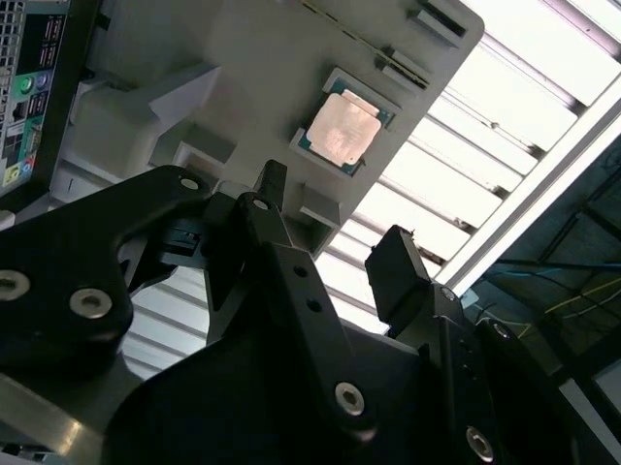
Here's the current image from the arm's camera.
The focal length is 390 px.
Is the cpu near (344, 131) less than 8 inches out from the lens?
No.
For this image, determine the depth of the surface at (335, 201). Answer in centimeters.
31.5 centimeters.
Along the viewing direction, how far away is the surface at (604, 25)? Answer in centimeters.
25.5 centimeters.
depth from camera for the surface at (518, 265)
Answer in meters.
1.269 meters.
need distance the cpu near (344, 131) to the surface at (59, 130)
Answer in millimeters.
208 millimeters.
